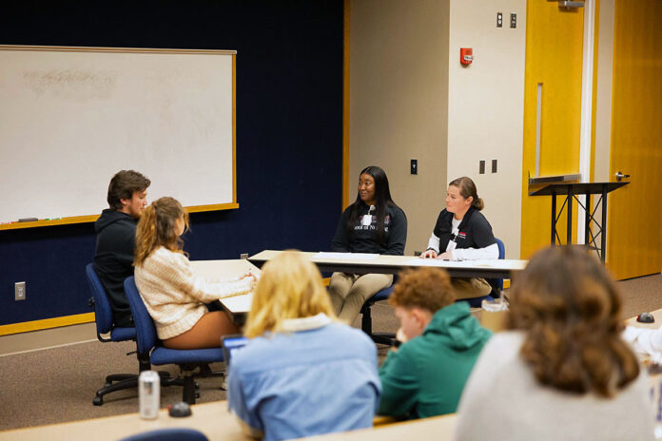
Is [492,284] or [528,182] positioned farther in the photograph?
[528,182]

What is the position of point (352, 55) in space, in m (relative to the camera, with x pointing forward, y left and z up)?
(7.17, -0.19, 1.49)

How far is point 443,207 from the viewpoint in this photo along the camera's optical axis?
643 centimetres

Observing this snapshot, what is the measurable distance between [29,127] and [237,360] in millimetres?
3714

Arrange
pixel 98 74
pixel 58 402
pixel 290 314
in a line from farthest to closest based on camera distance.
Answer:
pixel 98 74 → pixel 58 402 → pixel 290 314

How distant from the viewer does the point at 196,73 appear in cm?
614

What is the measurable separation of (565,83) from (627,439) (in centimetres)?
606

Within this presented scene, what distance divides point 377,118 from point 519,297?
18.4ft

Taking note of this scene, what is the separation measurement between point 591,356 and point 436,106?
520cm

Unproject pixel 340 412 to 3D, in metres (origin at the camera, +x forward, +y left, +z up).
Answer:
(2.28, -0.03, -0.55)

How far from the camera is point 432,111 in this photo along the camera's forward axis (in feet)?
21.3

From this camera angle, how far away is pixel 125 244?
171 inches

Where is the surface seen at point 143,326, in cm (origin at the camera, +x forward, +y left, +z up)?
(396, 94, -53)

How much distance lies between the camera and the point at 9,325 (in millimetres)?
5473

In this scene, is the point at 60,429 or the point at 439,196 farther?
the point at 439,196

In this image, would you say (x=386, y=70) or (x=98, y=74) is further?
(x=386, y=70)

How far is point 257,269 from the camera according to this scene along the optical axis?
4.63 m

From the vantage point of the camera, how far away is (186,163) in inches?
242

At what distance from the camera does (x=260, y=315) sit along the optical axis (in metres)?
2.32

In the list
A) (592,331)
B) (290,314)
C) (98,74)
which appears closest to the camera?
(592,331)

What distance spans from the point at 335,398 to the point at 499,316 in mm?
1243

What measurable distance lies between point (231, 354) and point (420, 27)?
15.1 feet

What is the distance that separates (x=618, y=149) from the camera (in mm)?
7469
